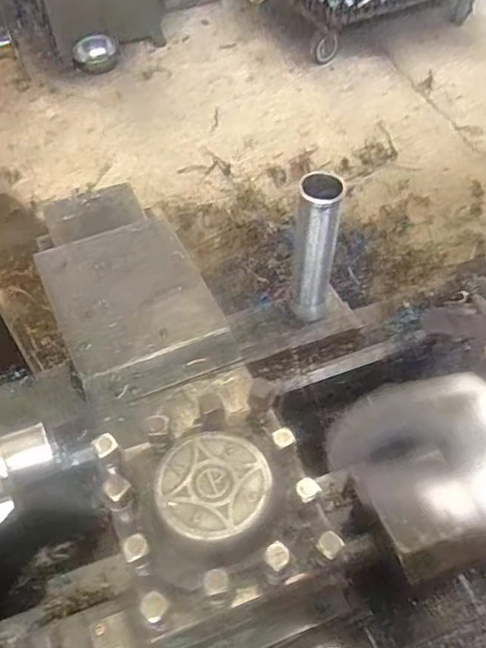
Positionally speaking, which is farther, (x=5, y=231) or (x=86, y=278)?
(x=5, y=231)

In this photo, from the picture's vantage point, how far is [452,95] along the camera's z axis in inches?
97.45

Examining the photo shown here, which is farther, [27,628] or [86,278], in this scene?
[86,278]

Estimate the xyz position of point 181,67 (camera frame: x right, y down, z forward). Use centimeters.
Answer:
(-26.7, -107.6, 265.3)

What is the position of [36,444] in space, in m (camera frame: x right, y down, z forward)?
(-0.180, 0.106, 0.483)

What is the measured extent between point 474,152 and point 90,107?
154.8 centimetres

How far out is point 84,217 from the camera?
0.806 m

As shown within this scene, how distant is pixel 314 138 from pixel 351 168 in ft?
0.665

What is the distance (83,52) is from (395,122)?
4.363 ft

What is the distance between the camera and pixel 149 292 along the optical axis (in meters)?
0.711

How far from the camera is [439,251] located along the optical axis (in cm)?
196.5

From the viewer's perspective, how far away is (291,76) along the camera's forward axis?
2607 millimetres

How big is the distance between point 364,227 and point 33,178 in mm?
1259

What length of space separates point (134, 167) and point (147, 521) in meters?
2.012

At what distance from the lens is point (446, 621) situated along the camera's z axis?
0.516 m

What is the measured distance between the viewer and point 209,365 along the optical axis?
669mm

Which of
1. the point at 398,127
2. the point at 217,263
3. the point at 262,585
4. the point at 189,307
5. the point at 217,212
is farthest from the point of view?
the point at 398,127

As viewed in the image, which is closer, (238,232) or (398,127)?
(238,232)

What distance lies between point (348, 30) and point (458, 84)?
0.502 metres

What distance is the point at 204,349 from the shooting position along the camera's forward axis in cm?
66.8

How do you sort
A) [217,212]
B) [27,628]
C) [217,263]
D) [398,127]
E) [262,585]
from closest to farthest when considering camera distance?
[262,585], [27,628], [217,263], [217,212], [398,127]

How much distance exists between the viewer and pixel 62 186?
2.235m

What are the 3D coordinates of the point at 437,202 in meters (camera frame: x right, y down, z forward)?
(0.694, -0.419, 2.124)
